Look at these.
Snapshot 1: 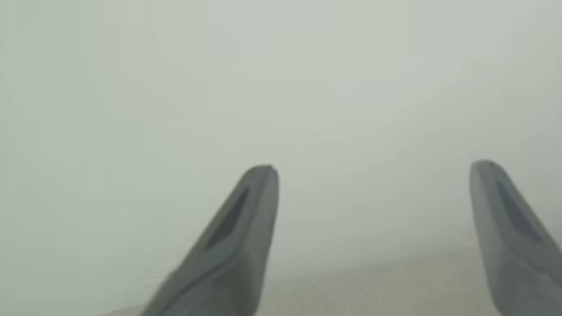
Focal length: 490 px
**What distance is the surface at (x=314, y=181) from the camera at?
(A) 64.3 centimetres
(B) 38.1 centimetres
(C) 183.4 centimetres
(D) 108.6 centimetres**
(A)

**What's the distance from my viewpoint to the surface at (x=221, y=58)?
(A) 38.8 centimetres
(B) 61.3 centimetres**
(B)

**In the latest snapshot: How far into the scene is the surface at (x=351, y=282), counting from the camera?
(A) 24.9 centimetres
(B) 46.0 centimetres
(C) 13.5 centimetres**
(B)

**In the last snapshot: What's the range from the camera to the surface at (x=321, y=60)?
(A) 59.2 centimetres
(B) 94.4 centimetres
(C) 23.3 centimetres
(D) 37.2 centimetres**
(A)

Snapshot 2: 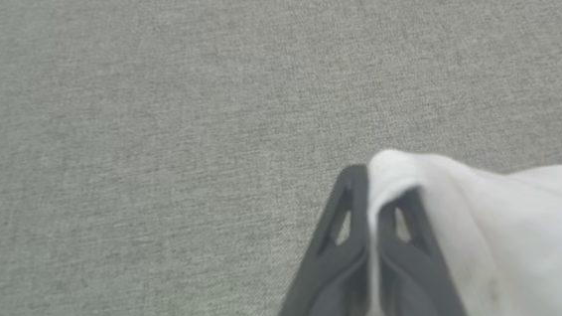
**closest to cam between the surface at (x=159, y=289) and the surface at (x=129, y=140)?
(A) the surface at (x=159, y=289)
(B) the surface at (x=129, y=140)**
(A)

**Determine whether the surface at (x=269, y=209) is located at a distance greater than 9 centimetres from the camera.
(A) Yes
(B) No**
(A)

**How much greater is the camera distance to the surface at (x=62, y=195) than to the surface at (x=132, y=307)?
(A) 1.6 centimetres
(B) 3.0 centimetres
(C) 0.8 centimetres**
(B)

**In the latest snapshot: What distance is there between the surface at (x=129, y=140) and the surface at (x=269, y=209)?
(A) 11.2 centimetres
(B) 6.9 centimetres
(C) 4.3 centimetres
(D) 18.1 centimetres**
(B)

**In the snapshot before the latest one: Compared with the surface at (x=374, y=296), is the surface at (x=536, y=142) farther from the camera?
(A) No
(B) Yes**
(B)

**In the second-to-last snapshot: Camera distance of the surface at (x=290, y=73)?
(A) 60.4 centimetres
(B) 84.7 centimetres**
(A)

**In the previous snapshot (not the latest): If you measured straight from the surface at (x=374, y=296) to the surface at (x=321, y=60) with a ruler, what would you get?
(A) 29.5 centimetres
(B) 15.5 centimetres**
(A)

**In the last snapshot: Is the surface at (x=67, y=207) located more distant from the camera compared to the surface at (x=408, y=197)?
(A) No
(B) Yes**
(B)

